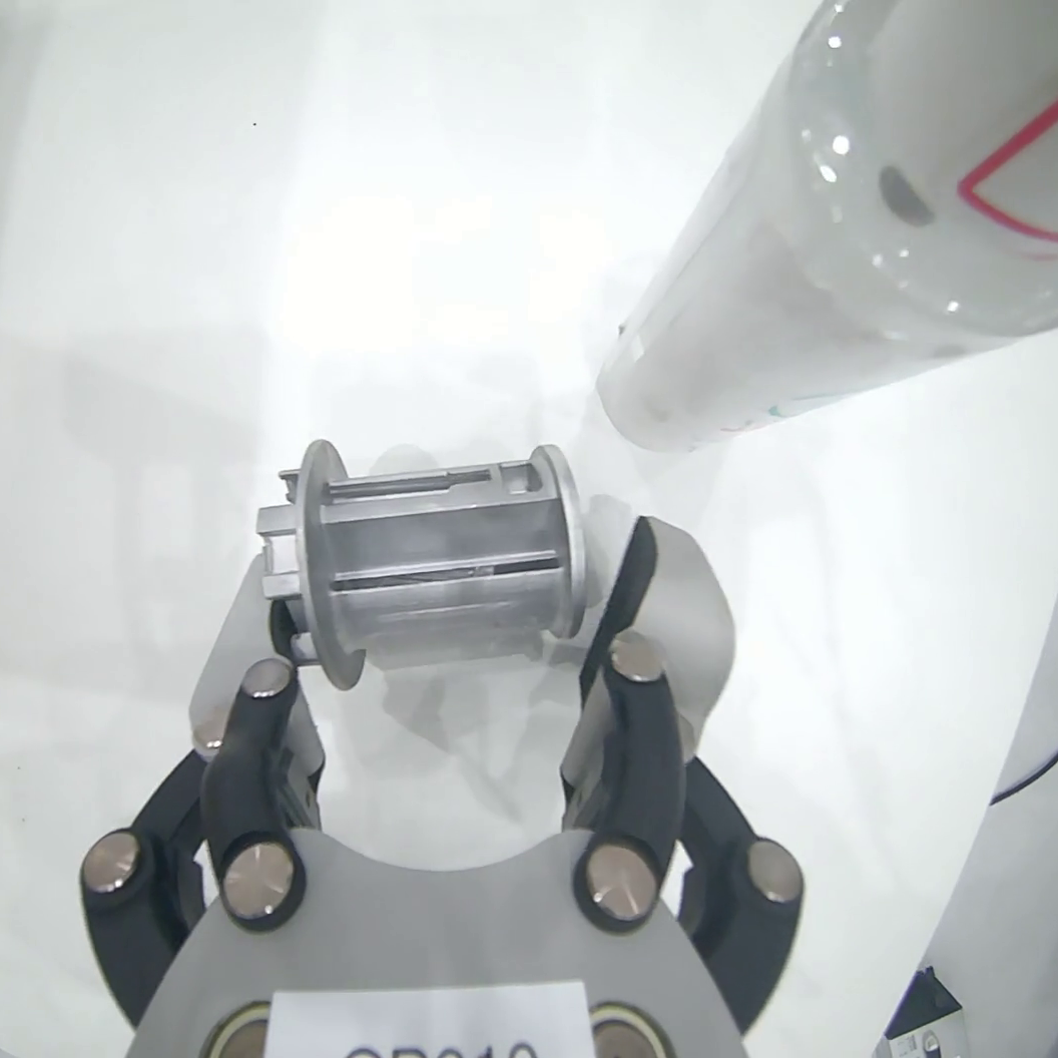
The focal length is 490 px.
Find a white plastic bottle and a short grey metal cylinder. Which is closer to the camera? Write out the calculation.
White plastic bottle: pixel (852, 285), depth ≈ 4.9 cm
Short grey metal cylinder: pixel (416, 563), depth ≈ 10.5 cm
Comparison: 4.9 < 10.5
Closer to the camera: white plastic bottle
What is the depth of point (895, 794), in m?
0.130
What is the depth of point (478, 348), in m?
0.132
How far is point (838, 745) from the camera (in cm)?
13.1
